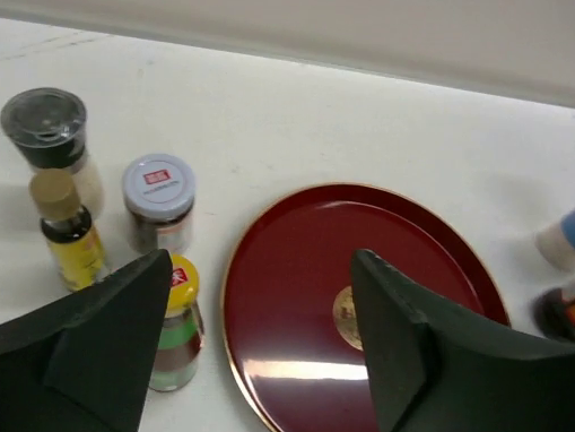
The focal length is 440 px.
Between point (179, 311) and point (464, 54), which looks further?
point (464, 54)

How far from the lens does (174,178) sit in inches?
14.89

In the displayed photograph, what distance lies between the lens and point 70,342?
0.078 m

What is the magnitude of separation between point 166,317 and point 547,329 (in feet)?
1.461

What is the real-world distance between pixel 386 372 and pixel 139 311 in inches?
2.55

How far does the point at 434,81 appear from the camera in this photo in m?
0.696

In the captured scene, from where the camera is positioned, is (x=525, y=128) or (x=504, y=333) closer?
(x=504, y=333)

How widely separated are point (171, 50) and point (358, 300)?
55.4 centimetres

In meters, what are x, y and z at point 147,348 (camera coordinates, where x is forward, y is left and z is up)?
(0.123, 0.040, -0.038)

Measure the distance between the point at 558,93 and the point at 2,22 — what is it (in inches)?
33.61

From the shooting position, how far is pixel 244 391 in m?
0.367

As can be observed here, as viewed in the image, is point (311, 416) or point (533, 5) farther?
point (533, 5)

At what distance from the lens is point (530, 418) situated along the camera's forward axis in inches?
2.03

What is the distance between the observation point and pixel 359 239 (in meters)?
0.501

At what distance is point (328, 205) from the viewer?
1.688 ft

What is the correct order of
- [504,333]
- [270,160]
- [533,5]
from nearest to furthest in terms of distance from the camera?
[504,333] < [270,160] < [533,5]

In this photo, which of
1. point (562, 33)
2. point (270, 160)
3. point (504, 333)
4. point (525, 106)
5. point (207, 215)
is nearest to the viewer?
point (504, 333)

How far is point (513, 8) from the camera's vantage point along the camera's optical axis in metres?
0.616

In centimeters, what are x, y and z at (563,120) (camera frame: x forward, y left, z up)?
(71.9, -44.6, 15.5)

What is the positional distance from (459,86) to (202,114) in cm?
41.8

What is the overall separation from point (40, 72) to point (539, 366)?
61.2 cm

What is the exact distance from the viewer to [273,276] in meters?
0.453

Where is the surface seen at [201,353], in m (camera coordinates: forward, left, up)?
(0.401, 0.079, -0.125)
